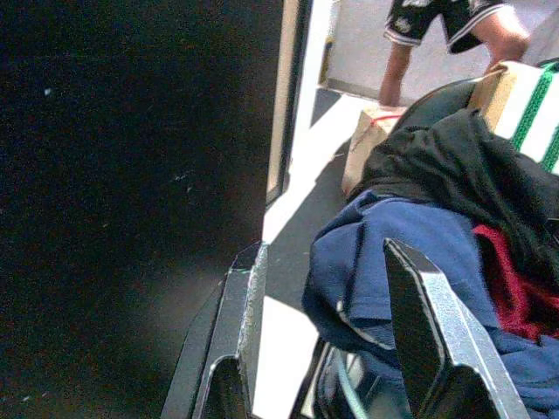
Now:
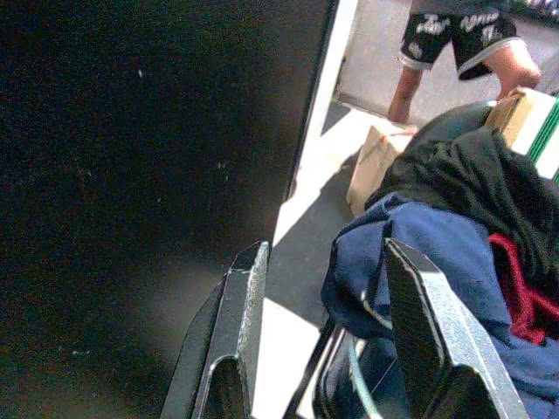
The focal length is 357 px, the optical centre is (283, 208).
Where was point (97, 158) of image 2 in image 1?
[10, 193]
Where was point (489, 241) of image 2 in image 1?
[473, 234]
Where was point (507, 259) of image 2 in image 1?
[494, 253]
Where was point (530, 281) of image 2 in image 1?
[522, 274]
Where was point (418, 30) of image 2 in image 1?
[405, 5]
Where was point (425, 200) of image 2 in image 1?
[404, 194]
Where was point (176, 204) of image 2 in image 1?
[131, 225]
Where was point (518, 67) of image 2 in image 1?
[507, 36]
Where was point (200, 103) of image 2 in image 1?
[140, 115]
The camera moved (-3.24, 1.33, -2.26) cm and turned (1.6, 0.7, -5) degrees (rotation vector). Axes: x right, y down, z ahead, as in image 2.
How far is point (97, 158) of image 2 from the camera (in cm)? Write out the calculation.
In image 1: (10, 193)
Lens distortion: small
Without the rotation = (10, 193) rotated by (-1.6, -0.7, 5) degrees = (5, 179)
Shift in x = 5 - 97 = -92 px
Pixels from centre = 5 - 283 = -278 px
Depth = (focal length × move right - pixels from centre × move ahead) / shift = (357 × (-3.24) - (-278) × (-2.26)) / (-92) = (-1156.68 - 628.28) / (-92) = -1784.96 / (-92) = 19.4 cm
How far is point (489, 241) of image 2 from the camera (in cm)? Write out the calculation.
In image 1: (473, 234)
Lens distortion: small
Without the rotation = (473, 234) rotated by (-1.6, -0.7, 5) degrees = (465, 260)
Shift in x = 465 - 489 = -24 px
Pixels from centre = 465 - 283 = 182 px
Depth = (focal length × move right - pixels from centre × move ahead) / shift = (357 × (-3.24) - 182 × (-2.26)) / (-24) = (-1156.68 - (-411.32)) / (-24) = -745.36 / (-24) = 31.1 cm
